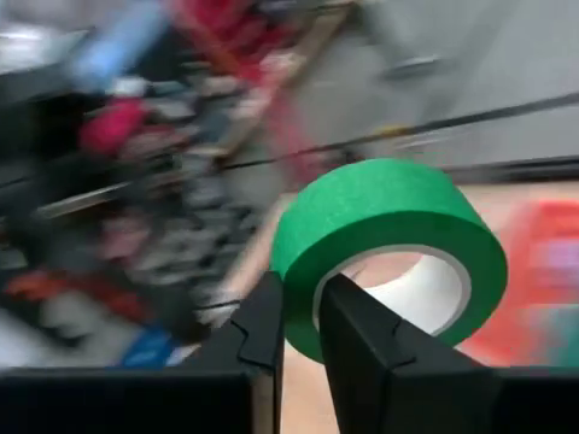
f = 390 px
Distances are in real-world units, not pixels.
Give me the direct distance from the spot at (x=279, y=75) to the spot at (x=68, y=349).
Roughly 3.25 meters.

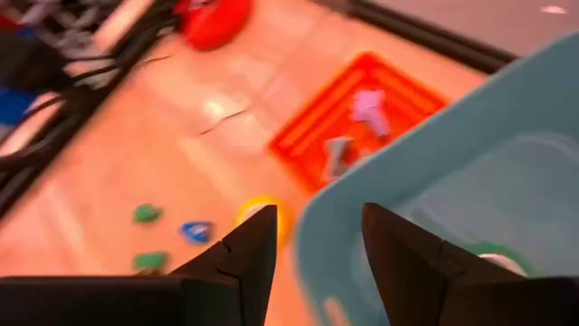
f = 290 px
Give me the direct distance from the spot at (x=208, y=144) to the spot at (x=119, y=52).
Roughly 0.30 meters.

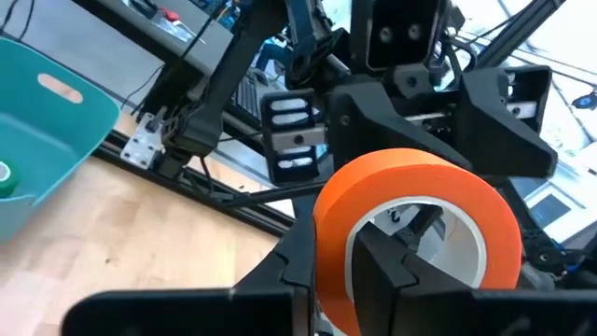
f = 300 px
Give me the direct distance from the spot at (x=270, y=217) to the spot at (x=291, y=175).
Roughly 0.56 meters.

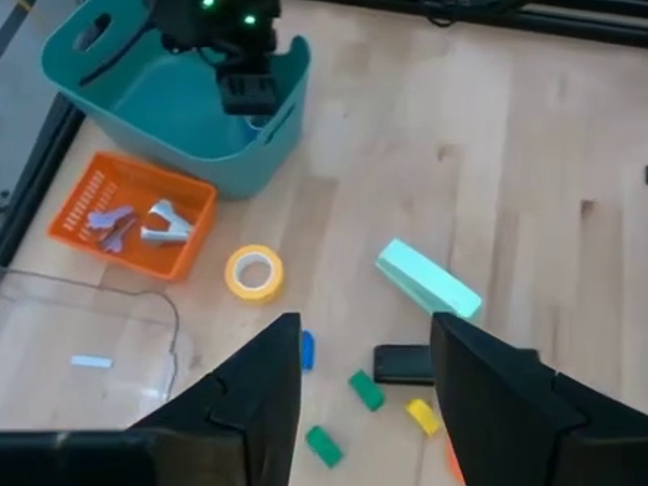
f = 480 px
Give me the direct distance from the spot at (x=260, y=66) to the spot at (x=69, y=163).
Roughly 0.30 meters.

